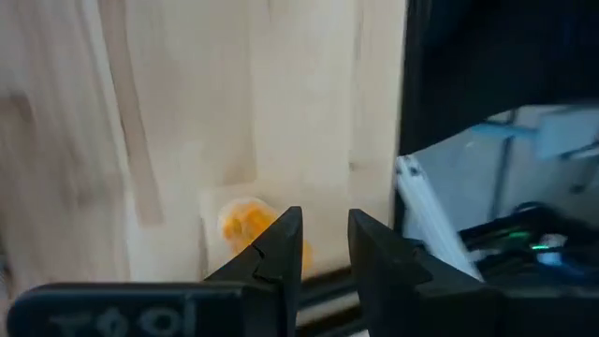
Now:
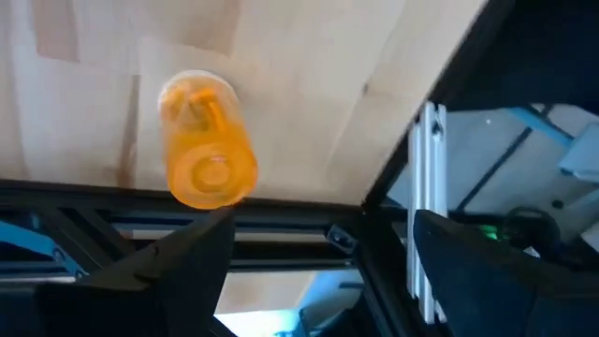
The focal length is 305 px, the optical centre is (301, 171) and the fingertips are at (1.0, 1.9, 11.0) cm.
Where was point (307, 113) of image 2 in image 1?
[318, 199]
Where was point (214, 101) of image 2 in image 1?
[257, 216]
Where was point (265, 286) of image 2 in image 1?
out of view
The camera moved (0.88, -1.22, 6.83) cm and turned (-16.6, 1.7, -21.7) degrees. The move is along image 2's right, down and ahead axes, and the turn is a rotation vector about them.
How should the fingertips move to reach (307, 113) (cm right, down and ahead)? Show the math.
In image 1: (318, 199)
Lens distortion: small
Corrected for the turn = (318, 199) rotated by (16.6, -1.7, 21.7) degrees = (314, 115)
Parallax in x = 314 - 307 = 7 px, too small to triangulate
Depth: about 21.0 cm
Right of the camera = (x - centre x) * depth / focal length = (307 - 301) * 21.0 / 305 = 0.4 cm
Down from the camera = (y - centre y) * depth / focal length = (113 - 171) * 21.0 / 305 = -4.0 cm
Offset = (right, down, depth) - fingertips = (0.4, -4.0, 21.0) - (1.0, 1.9, 11.0) = (-0.6, -5.9, 10.0) cm
If I closed now, would that point be between the fingertips? no
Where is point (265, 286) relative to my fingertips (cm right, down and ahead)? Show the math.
In image 1: out of view, so can't triangulate
Depth: about 31.4 cm
Right of the camera: about -3.7 cm
Down from the camera: about 12.0 cm
Offset = (right, down, depth) - fingertips = (-3.7, 12.0, 31.4) - (1.0, 1.9, 11.0) = (-4.7, 10.1, 20.4) cm
If I closed now, would that point be between the fingertips? no
